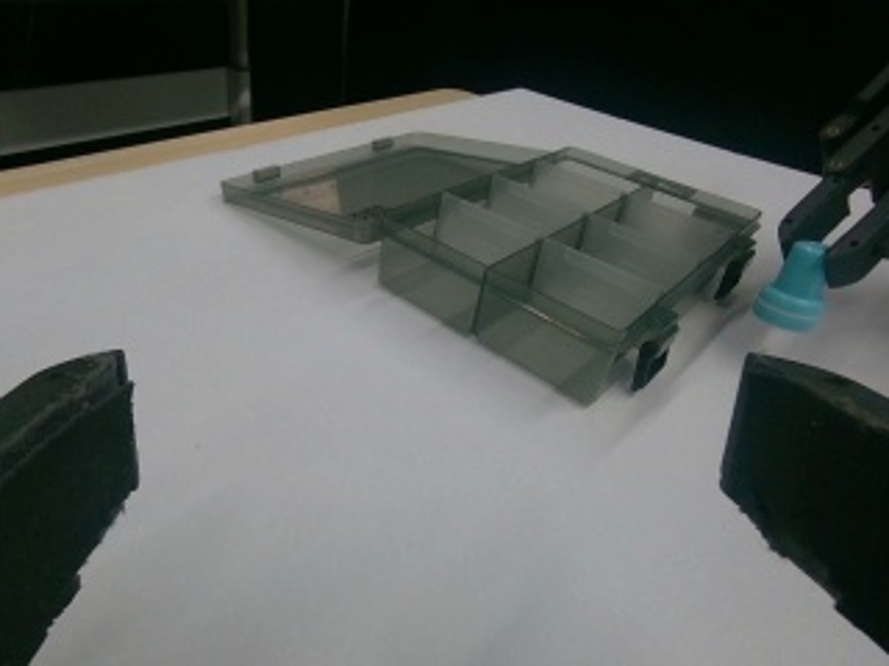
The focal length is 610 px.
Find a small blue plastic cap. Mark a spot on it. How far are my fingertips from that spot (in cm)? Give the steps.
Where the fingertips would meet: pixel (426, 373), depth ≈ 11.4 cm
Small blue plastic cap: pixel (790, 303), depth ≈ 27.5 cm
Ahead = object depth - fingertip depth = 27.5 - 11.4 = 16.1 cm
Right of the fingertips ≈ 18.1 cm
Down from the fingertips ≈ -2.1 cm
Distance = sqrt(ahead^2 + right^2 + down^2) = sqrt(16.1^2 + 18.1^2 + (-2.1)^2) = 24.3 cm
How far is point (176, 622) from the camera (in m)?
0.170
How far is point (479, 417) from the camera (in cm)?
25.1
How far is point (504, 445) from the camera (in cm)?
23.9
